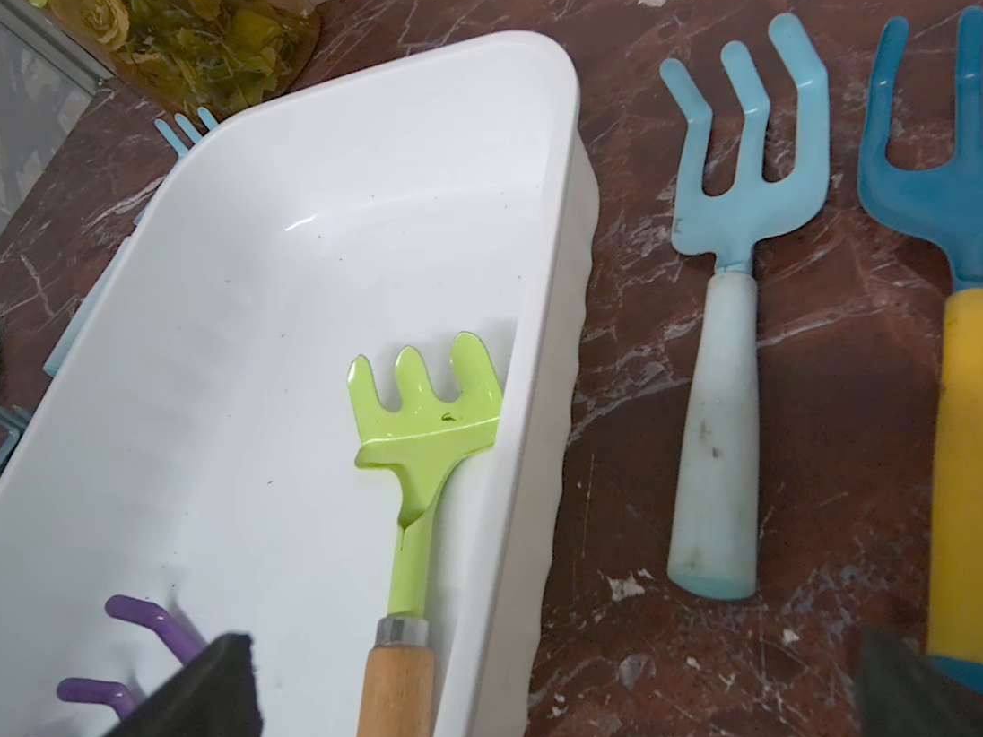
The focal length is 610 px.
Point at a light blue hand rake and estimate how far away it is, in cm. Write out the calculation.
Pixel: (757, 211)
Edges: (744, 46), (752, 593)
Size in pixels = sqrt((752 - 744)^2 + (593 - 46)^2) = 547 px
Actual size ≈ 20.1 cm
Depth = focal length * actual size / size in pixels = 610 * 20.1 / 547 = 22.4 cm
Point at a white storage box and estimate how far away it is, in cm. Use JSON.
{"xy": [380, 214], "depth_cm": 34.6}
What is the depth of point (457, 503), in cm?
24.1
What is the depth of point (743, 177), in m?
0.25
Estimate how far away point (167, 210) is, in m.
0.32
